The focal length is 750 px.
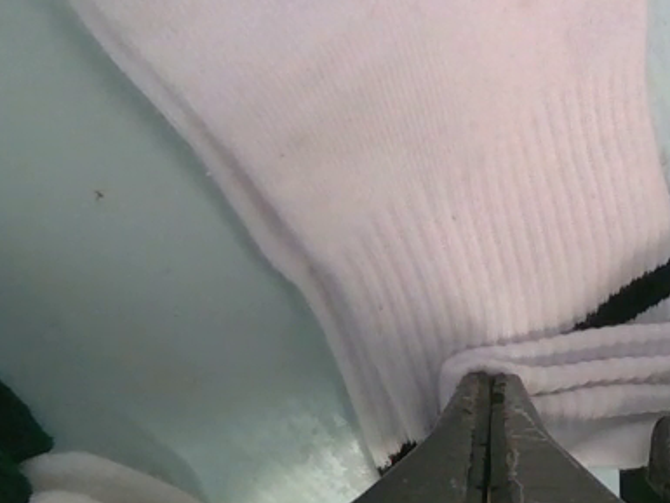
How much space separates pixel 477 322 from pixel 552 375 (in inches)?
0.75

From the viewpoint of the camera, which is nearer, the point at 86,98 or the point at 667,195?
the point at 86,98

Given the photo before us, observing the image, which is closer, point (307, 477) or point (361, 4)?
point (361, 4)

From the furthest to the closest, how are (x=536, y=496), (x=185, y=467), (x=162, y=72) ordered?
(x=185, y=467) → (x=162, y=72) → (x=536, y=496)

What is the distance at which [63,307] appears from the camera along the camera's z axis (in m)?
0.118

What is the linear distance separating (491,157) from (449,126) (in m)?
0.010

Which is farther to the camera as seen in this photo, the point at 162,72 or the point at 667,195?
the point at 667,195

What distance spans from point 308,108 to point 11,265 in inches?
1.84

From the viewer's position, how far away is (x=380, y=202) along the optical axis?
127 millimetres

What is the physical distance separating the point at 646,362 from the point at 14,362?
0.112m

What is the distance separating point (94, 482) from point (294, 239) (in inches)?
1.80

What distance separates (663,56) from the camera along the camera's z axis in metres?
0.145

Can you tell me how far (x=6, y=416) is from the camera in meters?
0.113

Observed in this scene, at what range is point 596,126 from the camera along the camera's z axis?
0.135m

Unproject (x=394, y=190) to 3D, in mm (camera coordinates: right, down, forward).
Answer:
(10, -10, 127)

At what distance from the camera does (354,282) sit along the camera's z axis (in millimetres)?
130

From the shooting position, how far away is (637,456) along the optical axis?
15.0 cm

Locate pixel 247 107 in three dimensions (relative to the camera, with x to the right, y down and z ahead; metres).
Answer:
(-0.012, -0.021, 0.115)

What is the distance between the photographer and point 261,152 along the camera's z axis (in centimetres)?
11.8

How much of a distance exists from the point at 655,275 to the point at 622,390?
0.027 metres

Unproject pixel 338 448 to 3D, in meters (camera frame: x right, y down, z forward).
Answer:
(0.001, 0.038, 0.146)

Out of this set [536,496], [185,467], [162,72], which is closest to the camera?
[536,496]

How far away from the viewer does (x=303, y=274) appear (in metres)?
0.128
